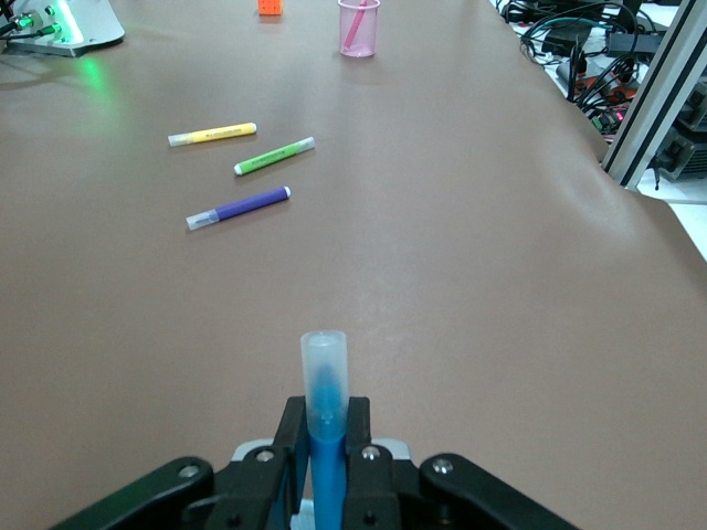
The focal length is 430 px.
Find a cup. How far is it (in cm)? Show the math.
Location: (349, 35)
Opposite edges: (340, 28), (376, 28)
Apparent span = 376 - 340 = 36 px
Physical span ≈ 7.5 cm
Distance = focal length · physical span / apparent span = 430 · 7.5 / 36 = 89.6 cm
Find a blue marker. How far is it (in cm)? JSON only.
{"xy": [323, 347], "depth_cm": 14.3}
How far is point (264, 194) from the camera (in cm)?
53.5
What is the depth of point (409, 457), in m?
0.132
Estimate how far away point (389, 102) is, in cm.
77.0
